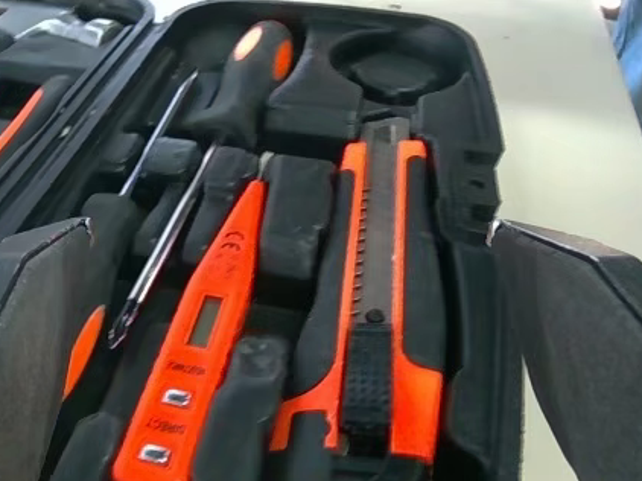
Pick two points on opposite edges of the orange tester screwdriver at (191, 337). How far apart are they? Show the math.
Physical span ≈ 1.7 cm
Edges: (170, 328), (230, 353)
Span in pixels = √((230 - 170)² + (353 - 328)²) = 65 px
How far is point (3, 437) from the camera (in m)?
0.067
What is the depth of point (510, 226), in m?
0.103
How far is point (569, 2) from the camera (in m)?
0.330
